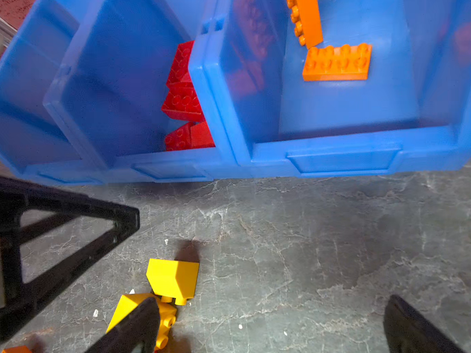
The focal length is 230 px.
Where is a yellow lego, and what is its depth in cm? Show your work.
Location: (170, 275)
Edges: (148, 279), (195, 285)
Span in pixels = sqrt((195 - 148)^2 + (285 - 279)^2) = 47 px
Physical span: about 4.1 cm
Distance = focal length * physical span / span in pixels = 230 * 4.1 / 47 = 20.1 cm
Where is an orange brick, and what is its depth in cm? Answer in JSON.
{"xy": [308, 36], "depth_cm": 24.6}
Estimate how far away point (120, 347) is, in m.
0.07
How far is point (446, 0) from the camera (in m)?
0.14
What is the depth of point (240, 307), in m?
0.20
